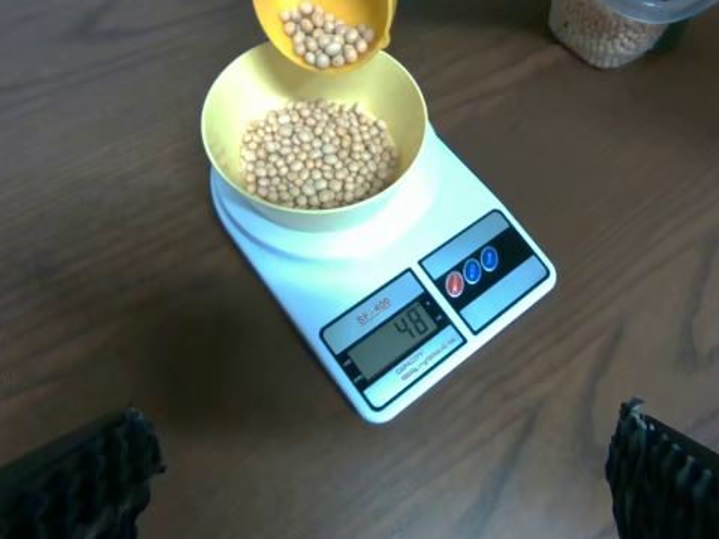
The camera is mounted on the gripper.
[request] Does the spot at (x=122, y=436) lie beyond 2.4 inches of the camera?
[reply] yes
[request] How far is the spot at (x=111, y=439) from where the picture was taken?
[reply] 8.8 centimetres
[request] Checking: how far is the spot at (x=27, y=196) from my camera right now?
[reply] 32.9 centimetres
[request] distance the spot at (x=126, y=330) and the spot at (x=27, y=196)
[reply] 12.1 centimetres
